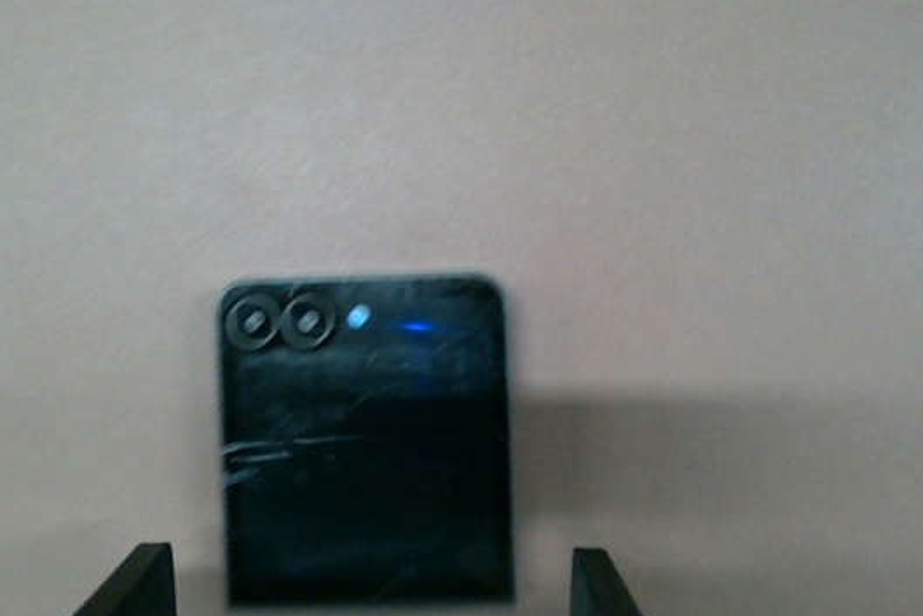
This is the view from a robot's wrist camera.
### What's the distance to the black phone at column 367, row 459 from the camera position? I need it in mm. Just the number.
168

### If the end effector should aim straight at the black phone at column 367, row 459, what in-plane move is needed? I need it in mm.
3 to the left and 24 up

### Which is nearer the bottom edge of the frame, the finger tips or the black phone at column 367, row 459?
the finger tips

